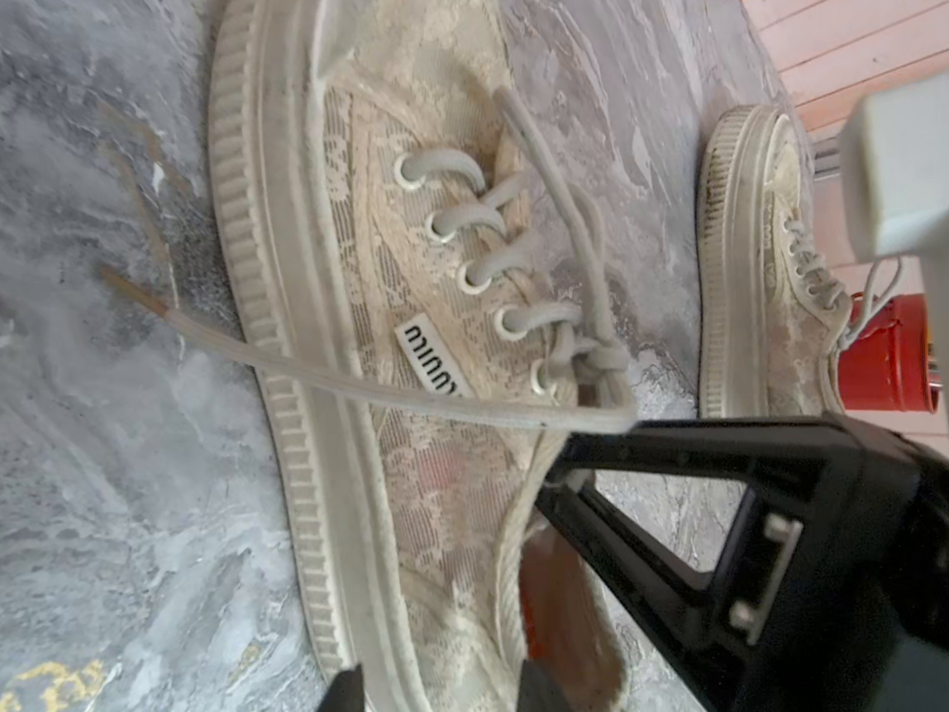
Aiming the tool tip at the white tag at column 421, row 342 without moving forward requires 6 mm left and 28 mm up.
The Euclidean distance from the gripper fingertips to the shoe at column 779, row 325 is 360 mm.
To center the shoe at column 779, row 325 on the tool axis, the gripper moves 223 mm right and 51 mm down.
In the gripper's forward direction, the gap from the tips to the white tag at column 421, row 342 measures 74 mm.
